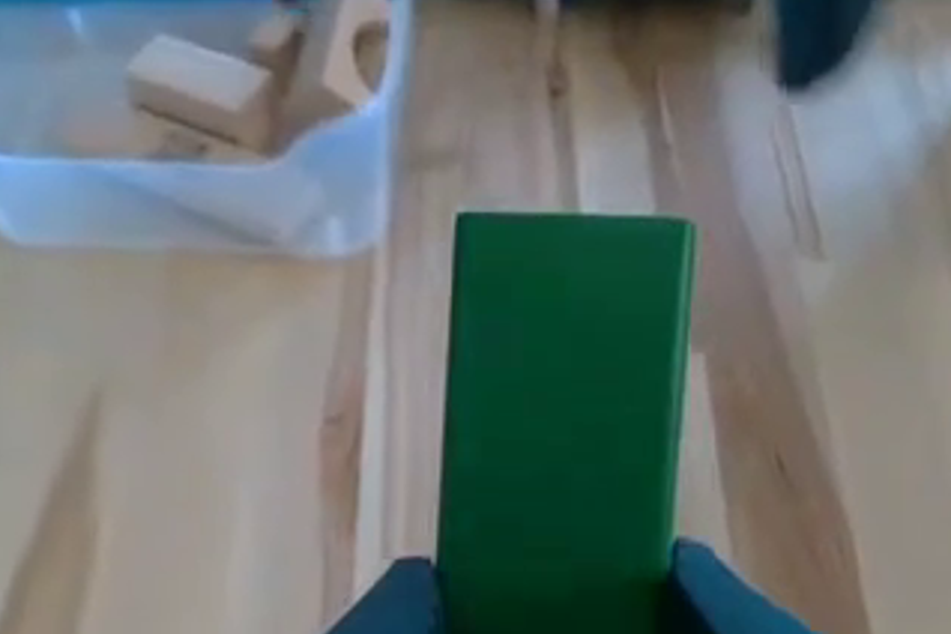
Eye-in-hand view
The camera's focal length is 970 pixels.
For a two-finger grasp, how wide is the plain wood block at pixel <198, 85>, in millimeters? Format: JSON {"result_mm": 36}
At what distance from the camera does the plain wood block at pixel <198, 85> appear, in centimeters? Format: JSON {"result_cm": 42.5}
